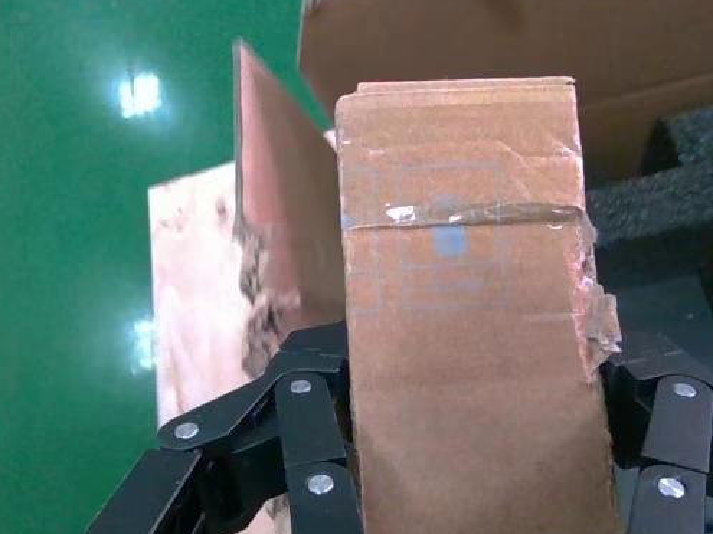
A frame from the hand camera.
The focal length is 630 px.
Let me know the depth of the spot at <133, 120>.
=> 24.3 inches
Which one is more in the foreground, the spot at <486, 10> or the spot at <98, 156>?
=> The spot at <486, 10>
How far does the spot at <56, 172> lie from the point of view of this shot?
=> 24.5 inches
